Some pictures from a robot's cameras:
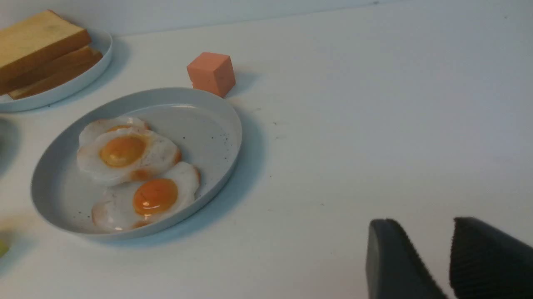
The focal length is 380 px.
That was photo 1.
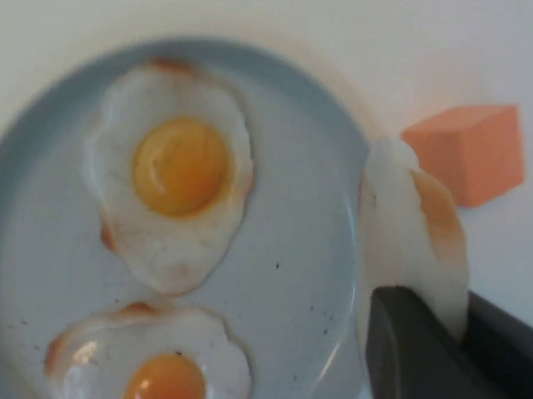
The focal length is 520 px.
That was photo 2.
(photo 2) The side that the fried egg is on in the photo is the left.
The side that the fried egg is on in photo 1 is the left.
